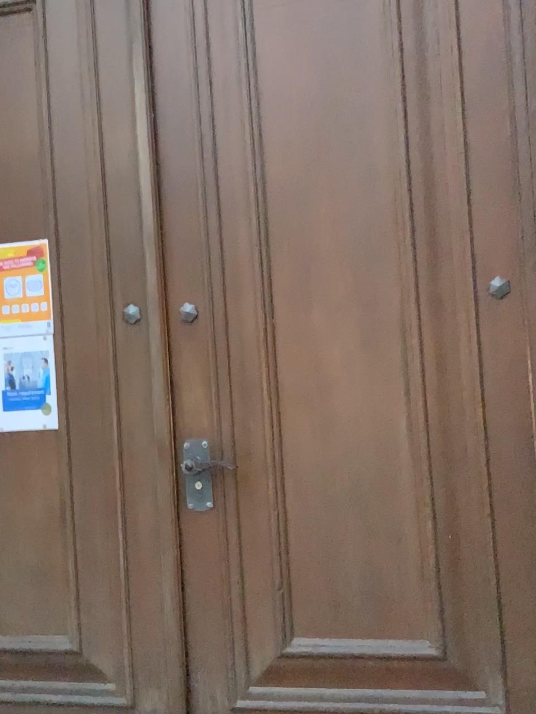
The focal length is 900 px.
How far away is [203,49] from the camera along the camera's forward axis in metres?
2.74

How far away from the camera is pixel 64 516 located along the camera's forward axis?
2.90 meters

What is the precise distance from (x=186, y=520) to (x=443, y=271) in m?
1.09

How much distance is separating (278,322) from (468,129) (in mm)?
791

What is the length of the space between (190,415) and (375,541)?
26.6 inches

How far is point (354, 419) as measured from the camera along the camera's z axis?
2.64m

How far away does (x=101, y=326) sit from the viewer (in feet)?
9.32

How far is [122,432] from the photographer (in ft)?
9.30

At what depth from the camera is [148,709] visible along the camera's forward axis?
284 cm

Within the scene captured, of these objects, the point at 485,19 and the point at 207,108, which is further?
the point at 207,108

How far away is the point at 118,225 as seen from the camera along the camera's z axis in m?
2.81

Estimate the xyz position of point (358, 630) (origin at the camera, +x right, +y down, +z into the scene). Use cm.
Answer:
(27, 80, 265)

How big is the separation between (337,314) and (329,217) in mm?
290

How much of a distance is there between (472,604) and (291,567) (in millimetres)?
538

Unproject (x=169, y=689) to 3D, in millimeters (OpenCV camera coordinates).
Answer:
(-301, 1019, 2819)

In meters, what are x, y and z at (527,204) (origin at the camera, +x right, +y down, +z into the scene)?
(0.73, -0.43, 2.47)

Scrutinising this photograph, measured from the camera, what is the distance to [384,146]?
8.48 feet

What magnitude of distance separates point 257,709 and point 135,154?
68.2 inches

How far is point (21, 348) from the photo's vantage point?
2936mm
